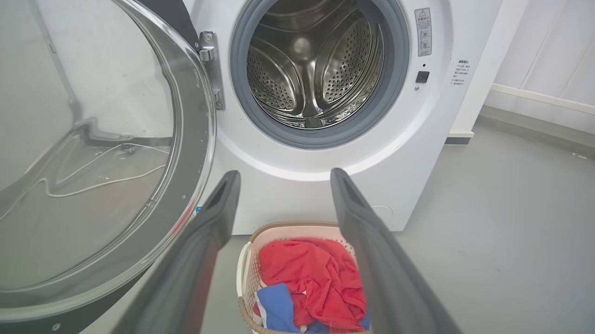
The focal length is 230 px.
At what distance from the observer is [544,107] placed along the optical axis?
1415mm

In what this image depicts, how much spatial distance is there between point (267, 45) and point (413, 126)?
518mm

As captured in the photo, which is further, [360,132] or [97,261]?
[360,132]

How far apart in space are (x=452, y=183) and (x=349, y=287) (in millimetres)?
752

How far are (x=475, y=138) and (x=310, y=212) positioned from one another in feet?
4.107

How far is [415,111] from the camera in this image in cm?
48.6

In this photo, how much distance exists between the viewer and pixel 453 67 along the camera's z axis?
1.377ft

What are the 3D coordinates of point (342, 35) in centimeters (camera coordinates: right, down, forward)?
(15.2, -41.1, 73.6)

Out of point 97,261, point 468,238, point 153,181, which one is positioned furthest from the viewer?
point 468,238

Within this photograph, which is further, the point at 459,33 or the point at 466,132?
the point at 466,132

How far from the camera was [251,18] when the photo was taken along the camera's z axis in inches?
14.87

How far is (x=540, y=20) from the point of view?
4.043ft

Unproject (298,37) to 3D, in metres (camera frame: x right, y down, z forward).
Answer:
(0.008, -0.402, 0.734)

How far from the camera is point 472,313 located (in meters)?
0.521

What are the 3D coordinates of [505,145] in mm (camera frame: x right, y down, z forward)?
(1188, -86, 1236)

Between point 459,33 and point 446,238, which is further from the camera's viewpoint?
point 446,238

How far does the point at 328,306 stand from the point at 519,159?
1310 millimetres

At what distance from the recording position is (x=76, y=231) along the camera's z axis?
231 millimetres

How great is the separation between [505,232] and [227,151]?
925mm

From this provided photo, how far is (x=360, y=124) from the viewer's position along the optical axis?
0.500 meters

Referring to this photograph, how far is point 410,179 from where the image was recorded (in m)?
0.572

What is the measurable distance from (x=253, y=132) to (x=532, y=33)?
1.866 meters

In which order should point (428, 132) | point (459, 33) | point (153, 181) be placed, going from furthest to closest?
point (428, 132)
point (459, 33)
point (153, 181)
